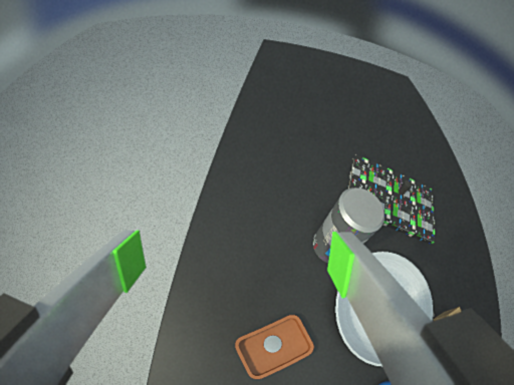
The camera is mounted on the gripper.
How far should the hand move laterally to line up with the cap @ column 405, row 187? Use a full sentence.
Answer:
The arm's lateral step to align the jaws with the cap @ column 405, row 187 is 12.3 in right.
How far should the hand move laterally to line up with the coin @ column 272, row 344? Use a full sentence.
Answer:
The arm's lateral step to align the jaws with the coin @ column 272, row 344 is 1.3 in right.
How far should the hand move laterally to line up with the book? Use a full sentence.
Answer:
The arm's lateral step to align the jaws with the book is 11.5 in right.
How far should the hand move laterally to line up with the can? Use a full sentence.
Answer:
The arm's lateral step to align the jaws with the can is 4.8 in right.
